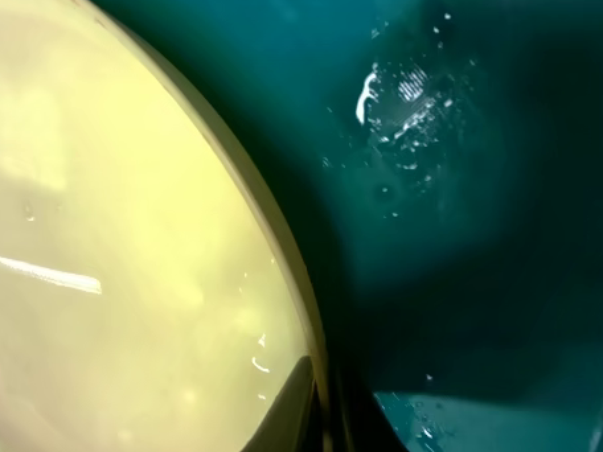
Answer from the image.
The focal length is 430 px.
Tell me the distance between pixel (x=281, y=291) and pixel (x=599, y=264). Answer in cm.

Just about 6.1 centimetres.

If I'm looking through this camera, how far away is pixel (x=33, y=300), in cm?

Looks like 12.7 centimetres.

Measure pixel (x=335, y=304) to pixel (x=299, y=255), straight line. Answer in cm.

About 1.3 centimetres, straight-line.

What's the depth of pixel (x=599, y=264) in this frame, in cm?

Roughly 7.2 centimetres.

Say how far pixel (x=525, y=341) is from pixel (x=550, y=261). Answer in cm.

~1.8 centimetres

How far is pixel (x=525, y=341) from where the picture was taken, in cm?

Maybe 8.1 centimetres.

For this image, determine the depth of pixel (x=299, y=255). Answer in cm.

Somewhere near 9.2 centimetres.

